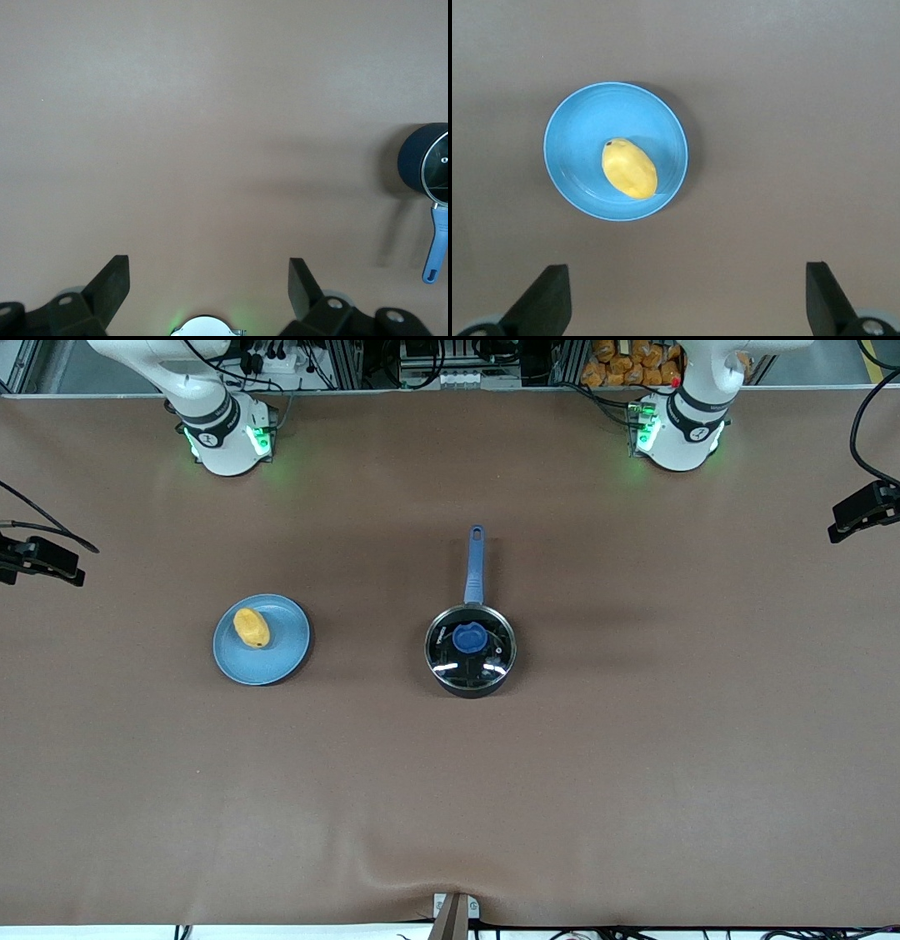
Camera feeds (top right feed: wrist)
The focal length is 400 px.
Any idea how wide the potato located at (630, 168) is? 5.9 cm
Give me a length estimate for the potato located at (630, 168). 8.5 cm
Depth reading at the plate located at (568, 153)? 56.5 cm
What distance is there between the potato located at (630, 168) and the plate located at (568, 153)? 11.2 cm
